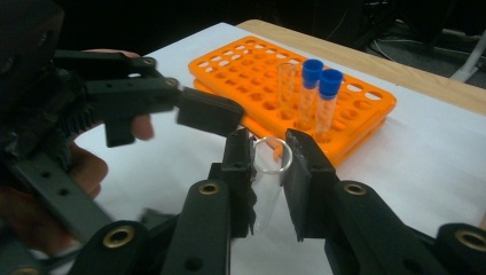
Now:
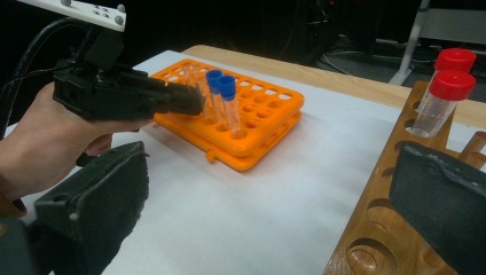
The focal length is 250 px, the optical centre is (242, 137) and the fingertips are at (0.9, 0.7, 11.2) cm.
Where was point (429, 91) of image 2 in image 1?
out of view
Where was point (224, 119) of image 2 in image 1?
[304, 115]
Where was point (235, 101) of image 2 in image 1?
[333, 101]
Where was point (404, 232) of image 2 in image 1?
out of view
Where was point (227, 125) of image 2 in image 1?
[308, 123]
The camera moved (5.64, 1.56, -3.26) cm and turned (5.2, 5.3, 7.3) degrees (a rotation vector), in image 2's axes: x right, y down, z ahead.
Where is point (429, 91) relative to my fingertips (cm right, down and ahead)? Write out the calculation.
Match in image 1: out of view, so can't triangulate
Estimated depth: about 16.6 cm
Right of the camera: about 12.6 cm
Down from the camera: about -3.0 cm
Offset = (right, down, depth) - fingertips = (12.6, -3.0, 16.6) - (0.9, 0.7, 11.2) = (11.7, -3.7, 5.4) cm
Between the fingers? no
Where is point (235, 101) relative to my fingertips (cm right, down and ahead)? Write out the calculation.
Match in image 1: (333, 101)
Lens distortion: small
With the camera's turn undone = (333, 101) rotated by (-5.2, -5.3, -7.3) degrees = (303, 115)
Shift in x = 303 - 235 = 68 px
Pixels from centre = 303 - 242 = 61 px
Depth = (focal length * move right - pixels from centre * move ahead) / shift = (250 * 5.64 - 61 * (-3.26)) / 68 = (1410 - (-198.86)) / 68 = 1608.86 / 68 = 23.7 cm
Right of the camera = (x - centre x) * depth / focal length = (235 - 242) * 23.7 / 250 = -0.7 cm
Down from the camera = (y - centre y) * depth / focal length = (101 - 137) * 23.7 / 250 = -3.4 cm
Offset = (right, down, depth) - fingertips = (-0.7, -3.4, 23.7) - (0.9, 0.7, 11.2) = (-1.6, -4.1, 12.5) cm
Between the fingers? no
